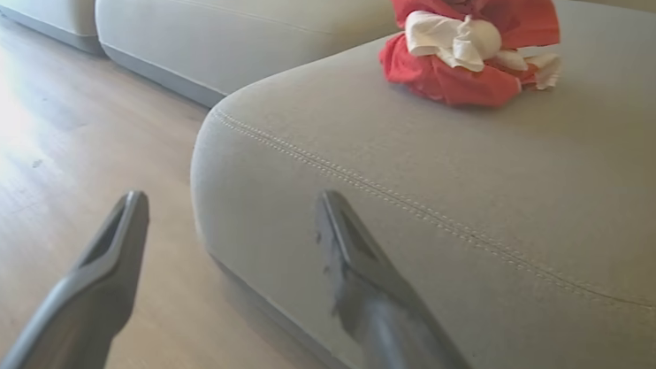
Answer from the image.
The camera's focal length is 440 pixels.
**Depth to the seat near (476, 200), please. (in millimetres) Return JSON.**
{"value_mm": 405}

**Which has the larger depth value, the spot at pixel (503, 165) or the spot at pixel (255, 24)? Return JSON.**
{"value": "spot at pixel (255, 24)"}

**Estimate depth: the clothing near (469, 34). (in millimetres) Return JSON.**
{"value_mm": 474}

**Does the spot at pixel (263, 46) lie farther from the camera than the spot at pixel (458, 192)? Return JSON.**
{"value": true}

